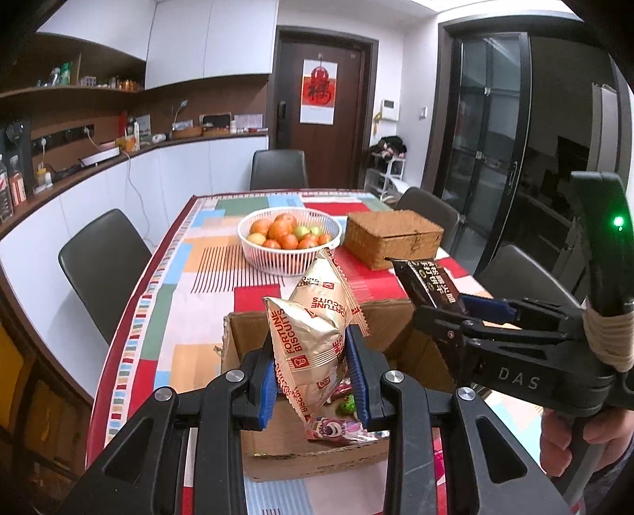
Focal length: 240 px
Straight-line distance, the surface at [321, 148] to the surface at [220, 188]: 110 centimetres.
Measured from the camera, the surface at [220, 188] is 177 centimetres away.
Of the pair the surface at [321, 148] and the surface at [474, 218], the one farther out is the surface at [321, 148].
Measured from the camera, the surface at [293, 146] is 215 centimetres away.
The camera is separated from the surface at [348, 159] by 235 centimetres.
The camera is separated from the surface at [487, 134] by 114 centimetres.
A straight line from the surface at [474, 218] to the surface at [487, 134] would be 63 centimetres long.
